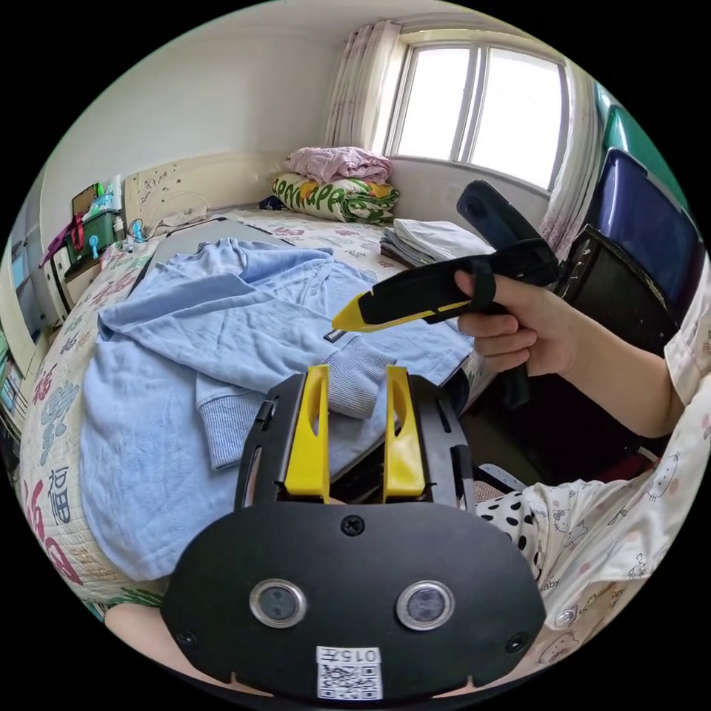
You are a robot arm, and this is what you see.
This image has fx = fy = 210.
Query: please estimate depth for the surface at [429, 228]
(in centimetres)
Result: Maybe 71.0 cm.
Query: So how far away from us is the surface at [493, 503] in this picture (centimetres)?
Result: It's about 24.8 cm away.
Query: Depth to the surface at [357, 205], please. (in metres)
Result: I'd say 1.415 m.
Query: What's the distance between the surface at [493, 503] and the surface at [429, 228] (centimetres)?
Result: My estimate is 90.0 cm.
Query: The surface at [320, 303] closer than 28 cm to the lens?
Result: no
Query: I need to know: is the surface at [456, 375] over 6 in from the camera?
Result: yes
